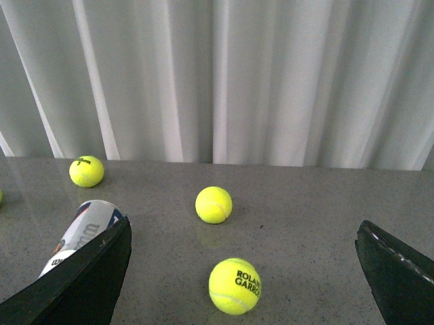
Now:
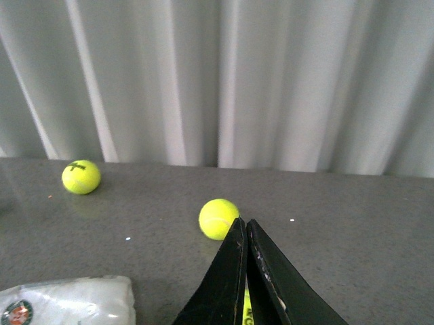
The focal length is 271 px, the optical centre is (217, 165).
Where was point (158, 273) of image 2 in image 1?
[159, 252]
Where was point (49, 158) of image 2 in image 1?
[55, 156]
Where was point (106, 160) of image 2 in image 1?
[109, 158]
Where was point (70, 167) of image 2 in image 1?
[77, 162]
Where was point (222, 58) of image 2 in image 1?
[214, 62]
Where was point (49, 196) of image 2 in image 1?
[57, 189]
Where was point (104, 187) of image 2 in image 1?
[108, 181]
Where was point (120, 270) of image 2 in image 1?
hidden
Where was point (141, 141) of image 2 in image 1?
[141, 140]
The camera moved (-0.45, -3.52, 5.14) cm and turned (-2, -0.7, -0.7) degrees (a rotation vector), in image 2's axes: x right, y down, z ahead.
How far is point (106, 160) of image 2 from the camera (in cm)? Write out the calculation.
Match in image 1: (109, 158)
Lens distortion: small
Corrected for the turn = (109, 158) rotated by (2, 0.7, 0.7) degrees = (113, 147)
Disparity in y = 147 - 160 = -13 px
Pixels from centre = 147 - 165 = -18 px
Depth = (focal length * move down - pixels from centre * move ahead) / disparity = (271 * (-3.52) - (-18) * 5.14) / (-13) = (-953.92 - (-92.52)) / (-13) = -861.4 / (-13) = 66.3 cm
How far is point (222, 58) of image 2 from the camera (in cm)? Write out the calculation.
Match in image 1: (214, 62)
Lens distortion: small
Corrected for the turn = (214, 62) rotated by (2, 0.7, 0.7) degrees = (219, 51)
Disparity in y = 51 - 58 = -7 px, too small to triangulate
Depth ~ 52.2 cm
